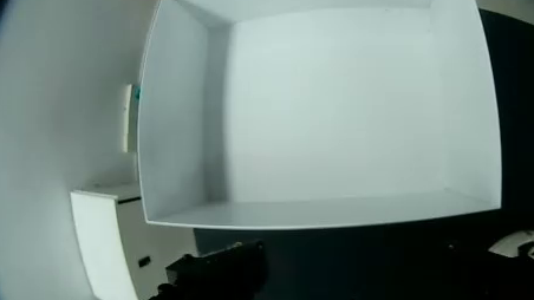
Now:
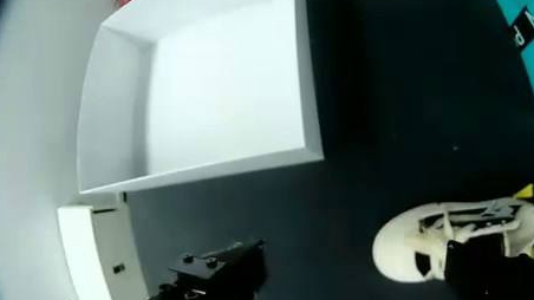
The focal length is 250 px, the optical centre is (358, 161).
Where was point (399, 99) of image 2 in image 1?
[510, 141]
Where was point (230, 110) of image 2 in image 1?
[351, 129]
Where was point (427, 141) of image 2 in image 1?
[524, 180]
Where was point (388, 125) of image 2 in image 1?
hidden
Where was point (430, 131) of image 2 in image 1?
[527, 172]
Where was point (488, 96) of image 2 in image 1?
out of view
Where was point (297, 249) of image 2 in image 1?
[409, 273]
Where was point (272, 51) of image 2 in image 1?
[399, 70]
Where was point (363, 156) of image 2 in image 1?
hidden
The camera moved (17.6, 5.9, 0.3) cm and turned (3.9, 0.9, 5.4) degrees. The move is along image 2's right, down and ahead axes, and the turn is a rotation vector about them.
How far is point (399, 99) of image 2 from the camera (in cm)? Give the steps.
Match in image 1: (510, 141)
Lens distortion: too large to triangulate
Estimated depth ~ 35.1 cm
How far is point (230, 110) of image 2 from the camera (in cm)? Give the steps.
Match in image 1: (351, 129)
Lens distortion: too large to triangulate
Estimated depth ~ 33.9 cm
